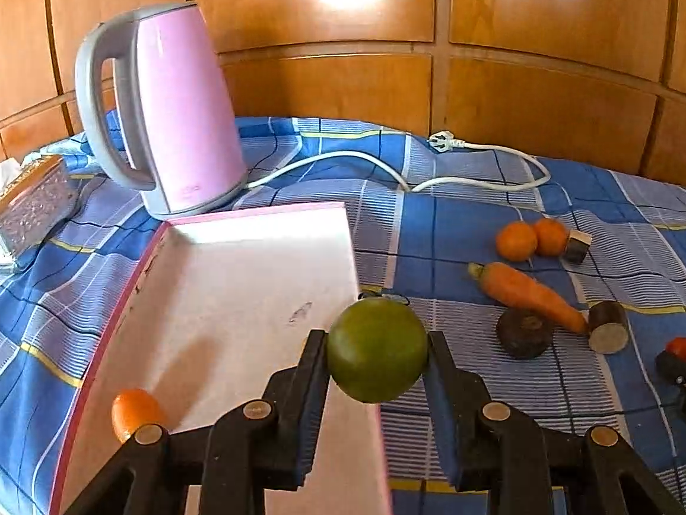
Input: Looking at the green fruit near column 376, row 349, how wide is it?
Output: approx. 33 millimetres
Input: Which is closer: the pink tray near column 235, row 283, the small orange fruit near column 136, row 413?
Output: the small orange fruit
Input: For the green fruit near column 376, row 349 and the pink kettle near column 170, row 110, which is farther from the camera?
Output: the pink kettle
